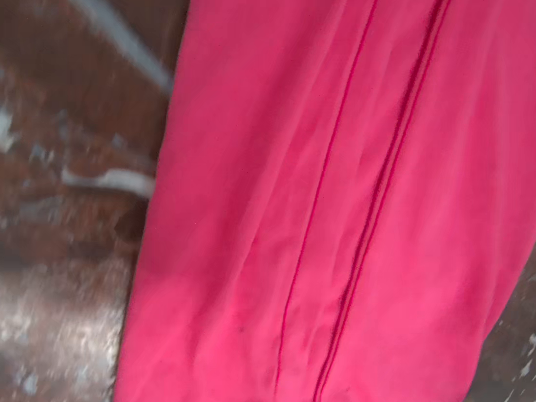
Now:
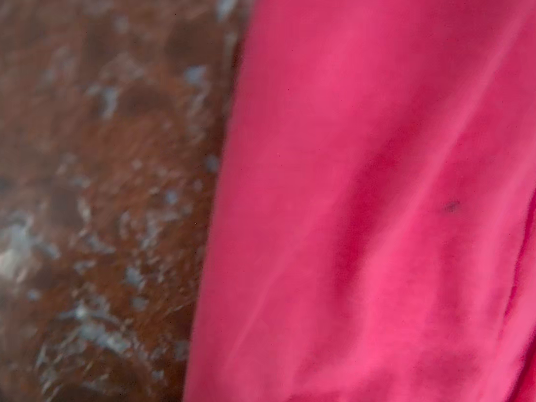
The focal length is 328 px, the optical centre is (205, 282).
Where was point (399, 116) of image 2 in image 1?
[241, 312]
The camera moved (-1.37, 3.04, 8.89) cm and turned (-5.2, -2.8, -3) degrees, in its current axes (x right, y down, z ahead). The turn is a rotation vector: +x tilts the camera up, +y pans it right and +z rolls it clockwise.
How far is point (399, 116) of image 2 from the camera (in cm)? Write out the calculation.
Match in image 1: (241, 312)
Lens distortion: small, but non-square pixels can throw off triangulation
Depth by eye ≈ 6.3 cm
